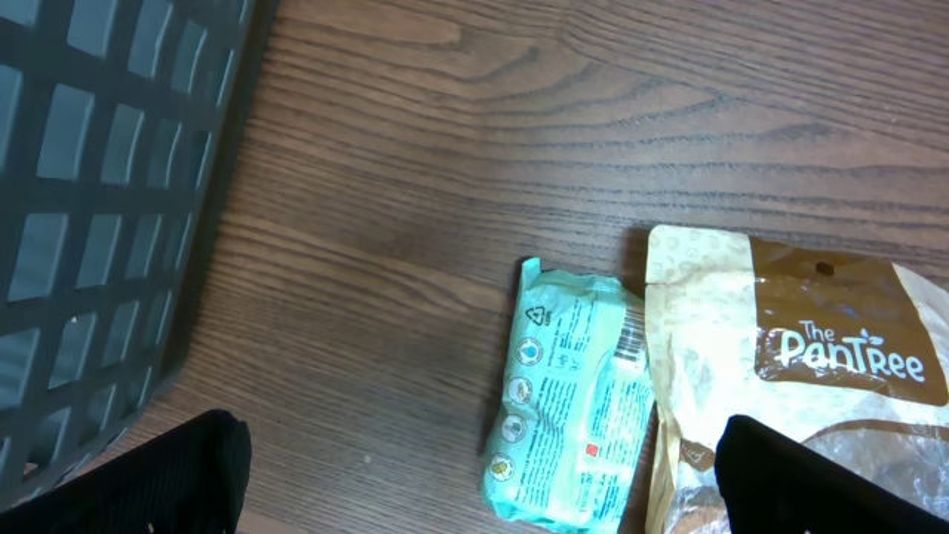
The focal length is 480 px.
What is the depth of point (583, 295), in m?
0.23
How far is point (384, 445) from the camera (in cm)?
26.2
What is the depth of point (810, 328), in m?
0.20
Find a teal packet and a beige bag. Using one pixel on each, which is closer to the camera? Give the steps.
Teal packet: pixel (568, 432), depth: about 22.6 cm
Beige bag: pixel (798, 334), depth: about 19.8 cm
Depths: 19.8 < 22.6
Closer: beige bag
